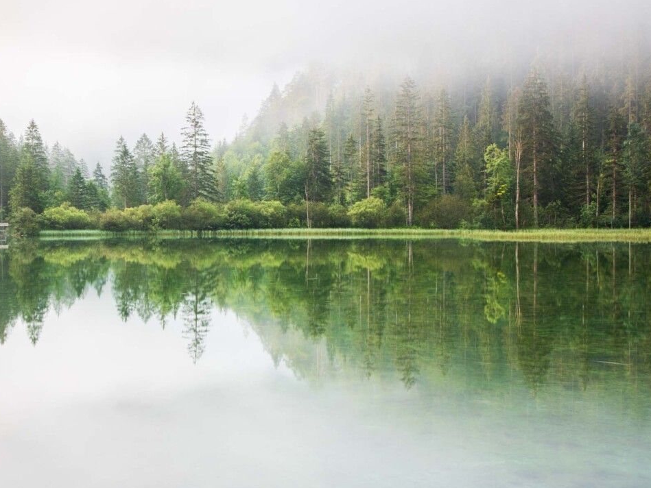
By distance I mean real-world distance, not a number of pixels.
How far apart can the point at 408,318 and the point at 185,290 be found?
8141 mm

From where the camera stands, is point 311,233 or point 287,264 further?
point 311,233

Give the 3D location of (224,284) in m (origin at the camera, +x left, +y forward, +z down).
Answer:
(3.46, 20.46, 1.38)

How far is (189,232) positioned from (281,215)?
11.5 meters

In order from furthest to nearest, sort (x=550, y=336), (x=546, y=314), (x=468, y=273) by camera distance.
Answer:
(x=468, y=273), (x=546, y=314), (x=550, y=336)

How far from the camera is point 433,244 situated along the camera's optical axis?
156 ft

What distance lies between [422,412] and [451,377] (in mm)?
1636

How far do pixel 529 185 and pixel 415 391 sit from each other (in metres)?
65.0

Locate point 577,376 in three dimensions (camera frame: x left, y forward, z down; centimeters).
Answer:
(-364, 894, 192)

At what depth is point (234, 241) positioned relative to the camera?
177 feet

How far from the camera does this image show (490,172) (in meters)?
80.9

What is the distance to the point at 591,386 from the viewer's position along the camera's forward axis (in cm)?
844

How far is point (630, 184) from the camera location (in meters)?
61.9

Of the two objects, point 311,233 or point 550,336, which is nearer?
point 550,336

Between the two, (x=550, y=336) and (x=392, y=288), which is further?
(x=392, y=288)

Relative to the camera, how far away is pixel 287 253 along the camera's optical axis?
3562 centimetres

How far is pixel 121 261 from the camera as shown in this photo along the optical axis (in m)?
30.8

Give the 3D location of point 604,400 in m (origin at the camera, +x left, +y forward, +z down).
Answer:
(-3.50, 7.80, 1.97)

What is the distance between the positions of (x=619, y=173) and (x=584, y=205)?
5.54 metres

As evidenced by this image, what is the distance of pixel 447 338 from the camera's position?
11.5m

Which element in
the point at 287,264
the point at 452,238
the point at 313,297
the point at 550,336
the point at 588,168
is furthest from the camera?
the point at 588,168

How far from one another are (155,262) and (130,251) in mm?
10994

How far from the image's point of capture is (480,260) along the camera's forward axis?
1161 inches
